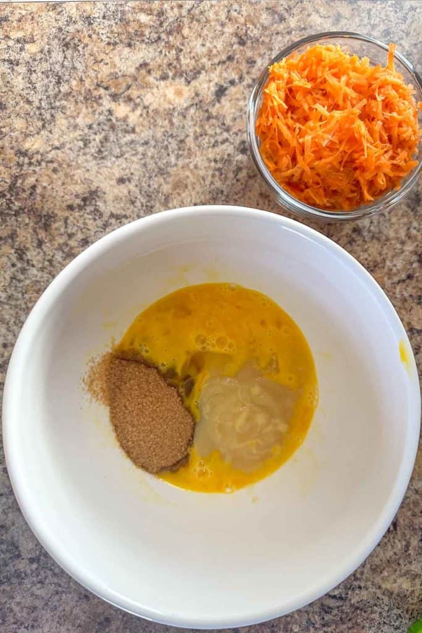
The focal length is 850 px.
What's your best estimate of how long the pile of brown sugar is (inches)? Reply in plain English.

About 3.1 inches, I think.

How far apart, point to point, are the beaten egg at (230,379) and the pile of brown sugar at (143,412) (inches)? Reply in plain English.

2.3 inches

Report the depth value at the pile of brown sugar. (Unit: inches) Reply in plain English.

Roughly 19.6 inches.

How long is the beaten egg please (inches)? Reply in plain English.

My estimate is 4.8 inches.

How far does the camera sit from the beaten egg (inches)? Reply in plain English.

It's 20.6 inches away.

